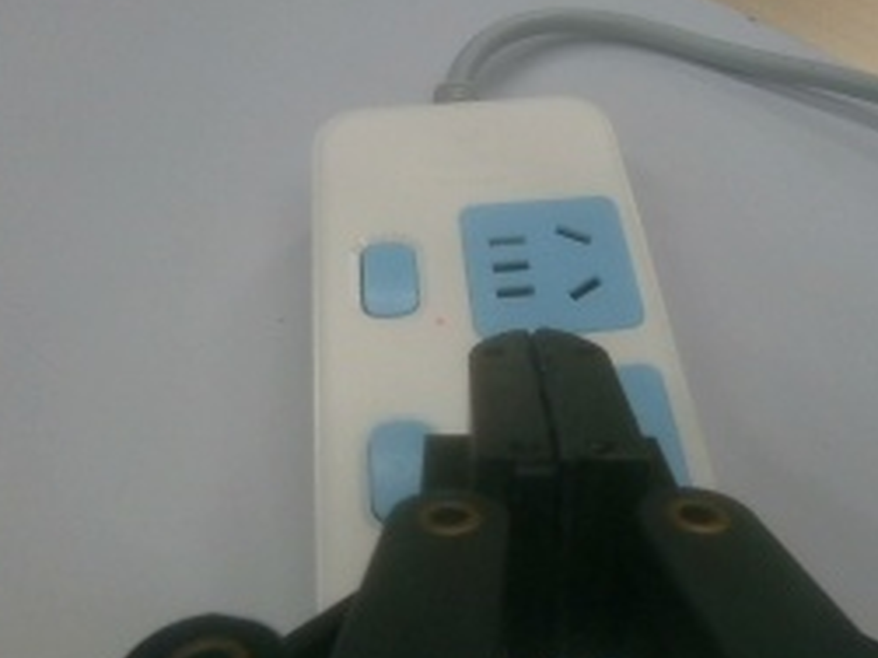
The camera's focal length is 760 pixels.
> Estimate how far from the lens the blue switch at pixel [390, 260] is.
A: 39.2 centimetres
B: 24.9 centimetres
C: 15.9 centimetres
D: 10.1 centimetres
C
> Looking at the blue switch at pixel [390, 260], how wide is it?
A: 1.1 centimetres
B: 2.5 centimetres
A
> If you measured straight from the blue switch at pixel [390, 260] to the power strip at pixel [477, 222] with a ruler, what would you get?
A: 3.9 centimetres
B: 2.1 centimetres
B
